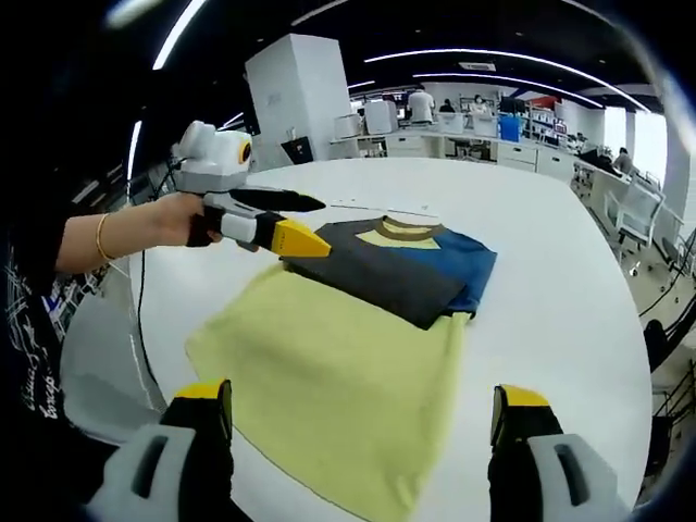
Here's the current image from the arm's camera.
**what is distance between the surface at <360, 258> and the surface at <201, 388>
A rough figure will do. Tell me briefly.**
approx 12 in

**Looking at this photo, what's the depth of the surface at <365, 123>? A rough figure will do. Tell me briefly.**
85 in, roughly.

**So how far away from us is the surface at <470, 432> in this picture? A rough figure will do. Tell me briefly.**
Its depth is about 6 in.

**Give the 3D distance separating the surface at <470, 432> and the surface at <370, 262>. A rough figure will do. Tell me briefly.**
Approximately 11 in.

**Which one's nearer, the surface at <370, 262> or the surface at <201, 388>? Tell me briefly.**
The surface at <201, 388> is in front.

